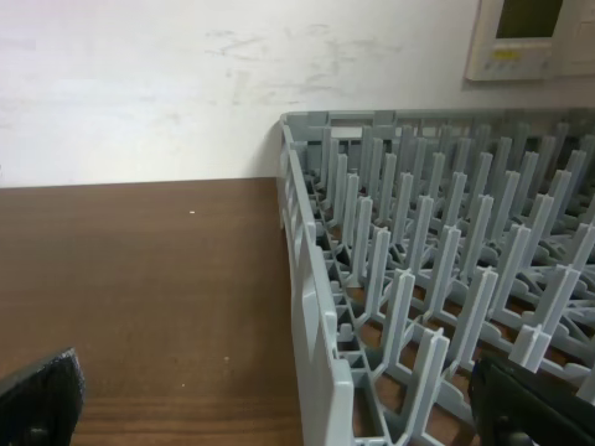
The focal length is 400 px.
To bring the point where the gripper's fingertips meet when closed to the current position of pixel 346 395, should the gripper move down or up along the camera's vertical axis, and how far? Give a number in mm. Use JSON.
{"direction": "down", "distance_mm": 40}

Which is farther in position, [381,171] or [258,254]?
[381,171]

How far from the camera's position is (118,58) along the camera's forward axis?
51.4 centimetres

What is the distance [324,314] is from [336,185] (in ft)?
0.865

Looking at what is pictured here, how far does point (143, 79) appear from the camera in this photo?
53.0 centimetres

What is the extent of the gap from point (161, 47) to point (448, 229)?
1.395ft

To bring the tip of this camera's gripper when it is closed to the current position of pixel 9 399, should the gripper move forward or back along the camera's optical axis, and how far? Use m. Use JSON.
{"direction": "back", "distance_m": 0.028}

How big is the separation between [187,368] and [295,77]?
16.17 inches

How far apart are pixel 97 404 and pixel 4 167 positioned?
46.2cm

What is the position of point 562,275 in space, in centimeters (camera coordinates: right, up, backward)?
(17.7, -3.5, -28.0)

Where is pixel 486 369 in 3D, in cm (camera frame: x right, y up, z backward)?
(4.1, -3.2, -9.1)

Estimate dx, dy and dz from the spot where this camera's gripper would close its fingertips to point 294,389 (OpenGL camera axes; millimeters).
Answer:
(4, -86, -197)

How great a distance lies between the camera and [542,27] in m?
0.572

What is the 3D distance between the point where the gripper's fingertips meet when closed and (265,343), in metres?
0.243

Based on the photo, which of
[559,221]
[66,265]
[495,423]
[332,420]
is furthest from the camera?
[559,221]

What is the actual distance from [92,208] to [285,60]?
0.330 meters

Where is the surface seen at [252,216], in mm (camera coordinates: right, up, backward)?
(-59, 9, -516)

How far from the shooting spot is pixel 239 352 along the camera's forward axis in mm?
320

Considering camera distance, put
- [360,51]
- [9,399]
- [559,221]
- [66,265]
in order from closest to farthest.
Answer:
[9,399] < [66,265] < [559,221] < [360,51]

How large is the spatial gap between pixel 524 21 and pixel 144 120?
1.779ft

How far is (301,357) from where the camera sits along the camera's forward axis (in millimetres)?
279

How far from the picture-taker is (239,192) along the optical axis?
575mm

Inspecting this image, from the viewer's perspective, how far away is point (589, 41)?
1.944 feet

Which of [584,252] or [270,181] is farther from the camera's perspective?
[270,181]

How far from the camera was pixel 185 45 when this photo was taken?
1.696 ft

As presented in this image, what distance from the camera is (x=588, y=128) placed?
0.588m

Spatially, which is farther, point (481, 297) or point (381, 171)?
point (381, 171)
